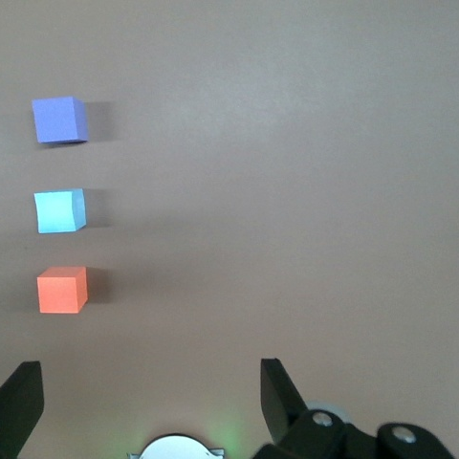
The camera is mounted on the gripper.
[request] Ranking the objects by how close they appear to the image's bottom edge, closest first, does the blue block at (59, 211) rank above the purple block at (59, 120)?
[reply] yes
[request] A crop window starts centred on the image; to bring it closer to the purple block at (59, 120), should it slide right or left?
[reply] left
[request] Is it true that the purple block at (59, 120) is anywhere but the right half of the image?
[reply] yes
